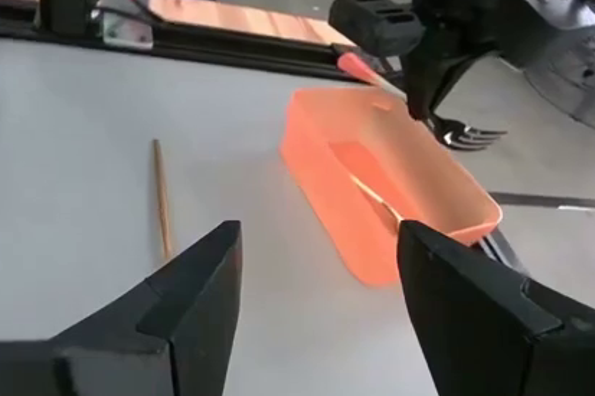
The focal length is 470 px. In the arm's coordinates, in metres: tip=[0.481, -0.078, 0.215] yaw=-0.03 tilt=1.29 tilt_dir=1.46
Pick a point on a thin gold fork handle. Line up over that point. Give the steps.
Thin gold fork handle: at (160, 195)
Where the gripper would land: below the image
Error right in the image ≈ -0.061 m
Error up in the image ≈ 0.207 m
Image right, in the arm's axes = (cos(yaw), sin(yaw)) = (cos(-0.03), sin(-0.03)) = (1.000, -0.030)
Image up, in the arm's axes = (-sin(yaw), cos(yaw)) = (0.030, 1.000)
Move = error right × image right + error up × image up = -0.061 × (1.000, -0.030) + 0.207 × (0.030, 1.000) = (-0.055, 0.209) m
Target = tip + move = (0.481, -0.078) + (-0.055, 0.209) = (0.426, 0.131) m
Distance to move = √((-0.055)² + 0.209²) = 0.216 m
Lined up before the move (within 0.02 m)? 0.216 ≥ 0.02, so no
